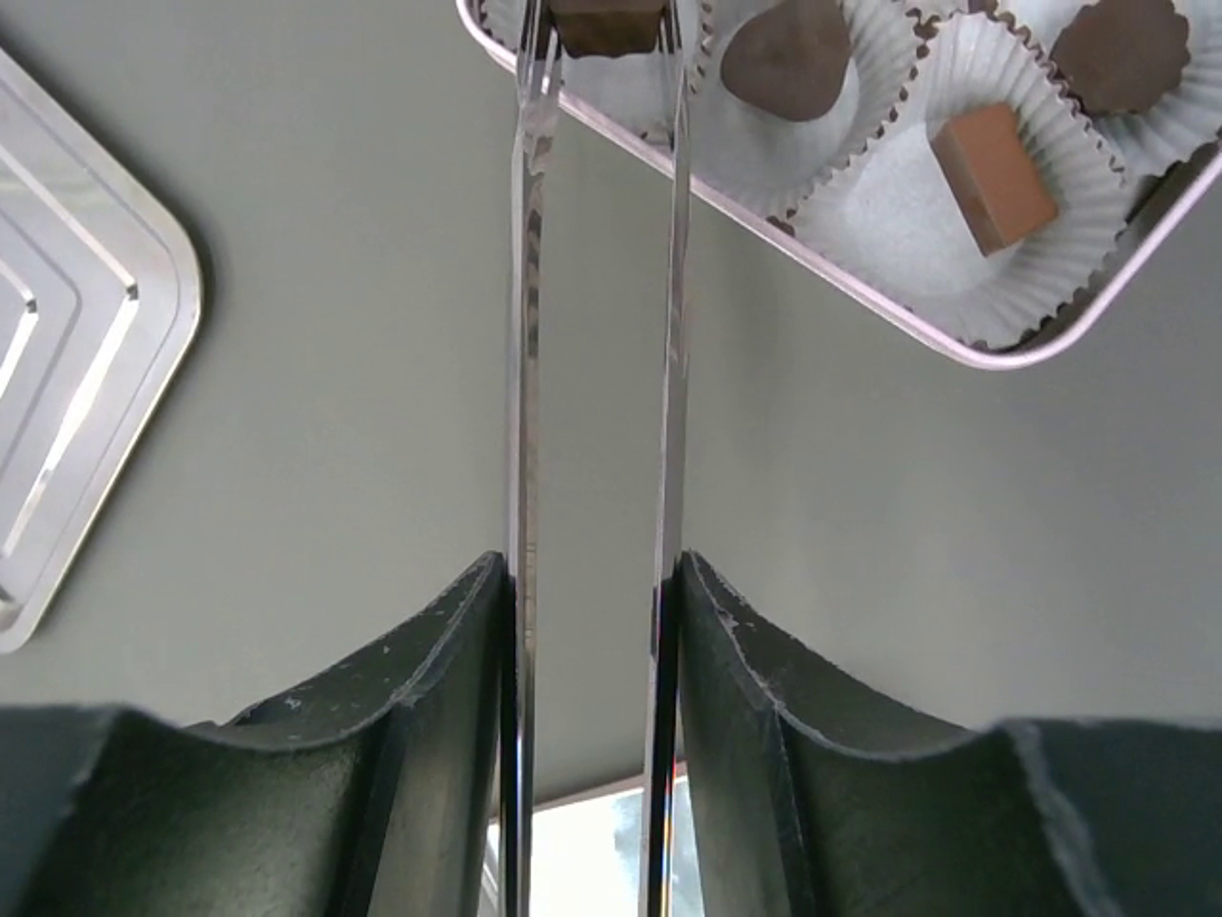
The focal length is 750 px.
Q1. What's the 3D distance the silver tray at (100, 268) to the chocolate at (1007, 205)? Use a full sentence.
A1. A string stretched from the silver tray at (100, 268) to the chocolate at (1007, 205) would measure 35.1 cm.

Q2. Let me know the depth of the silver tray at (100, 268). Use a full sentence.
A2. From where the picture was taken, the silver tray at (100, 268) is about 32.3 cm away.

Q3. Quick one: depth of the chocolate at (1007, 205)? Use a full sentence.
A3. The camera sees the chocolate at (1007, 205) at a depth of 18.9 cm.

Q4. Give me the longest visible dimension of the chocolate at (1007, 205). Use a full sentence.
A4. The true length of the chocolate at (1007, 205), not its pixel size, is 3.4 cm.

